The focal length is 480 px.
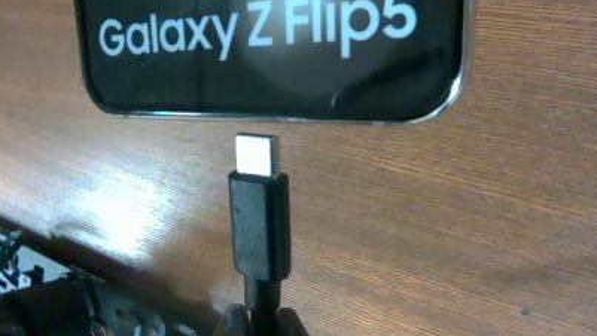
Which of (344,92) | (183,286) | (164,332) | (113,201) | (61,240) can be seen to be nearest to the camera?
(344,92)

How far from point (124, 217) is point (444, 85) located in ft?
1.356

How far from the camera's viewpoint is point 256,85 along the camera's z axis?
0.234 ft

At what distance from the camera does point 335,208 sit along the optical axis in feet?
1.117

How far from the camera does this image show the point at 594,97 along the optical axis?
0.887 feet

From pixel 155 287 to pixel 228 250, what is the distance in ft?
0.287

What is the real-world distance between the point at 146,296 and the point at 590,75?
0.362 meters

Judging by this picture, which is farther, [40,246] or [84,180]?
[40,246]

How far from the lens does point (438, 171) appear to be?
30.9 cm

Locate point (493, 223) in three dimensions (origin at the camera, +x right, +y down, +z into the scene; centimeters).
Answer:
(11.5, 3.3, 29.5)

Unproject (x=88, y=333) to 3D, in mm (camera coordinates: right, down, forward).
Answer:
(-175, 138, 394)

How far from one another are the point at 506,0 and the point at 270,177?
0.260 m

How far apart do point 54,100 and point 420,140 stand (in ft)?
1.200

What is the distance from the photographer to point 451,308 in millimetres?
308

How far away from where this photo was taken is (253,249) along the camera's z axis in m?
0.090

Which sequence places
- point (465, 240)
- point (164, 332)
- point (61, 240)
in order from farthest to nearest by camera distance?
point (61, 240) → point (164, 332) → point (465, 240)

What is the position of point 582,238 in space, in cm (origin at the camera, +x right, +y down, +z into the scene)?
(15.6, 3.9, 27.5)

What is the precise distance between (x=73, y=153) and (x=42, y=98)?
0.076 m

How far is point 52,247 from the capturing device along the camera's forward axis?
47.8cm

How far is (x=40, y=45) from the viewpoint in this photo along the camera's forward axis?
0.481m

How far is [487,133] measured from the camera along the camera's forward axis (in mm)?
295

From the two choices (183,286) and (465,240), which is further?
(183,286)

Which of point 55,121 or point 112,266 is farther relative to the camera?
point 55,121
